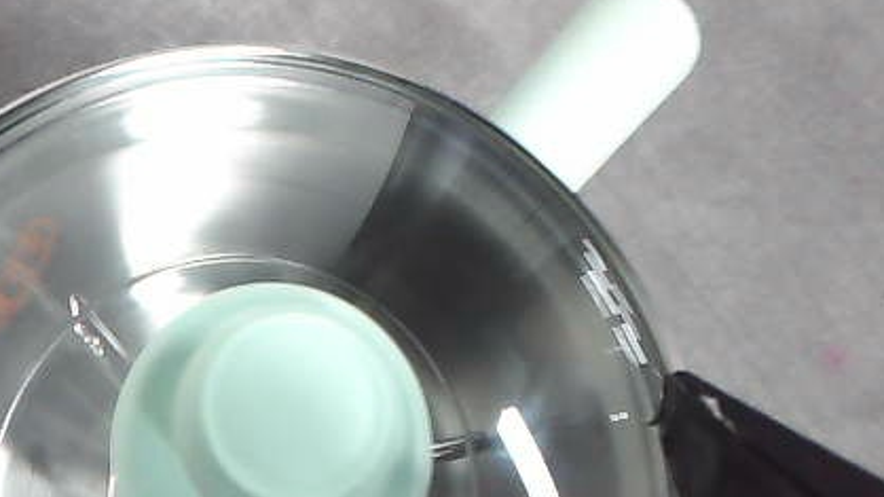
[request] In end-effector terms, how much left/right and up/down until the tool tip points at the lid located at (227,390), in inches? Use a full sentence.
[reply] The in-plane displacement between the gripper axis and the lid located at (227,390) amounts to 0.4 inches to the left and 0.0 inches up.
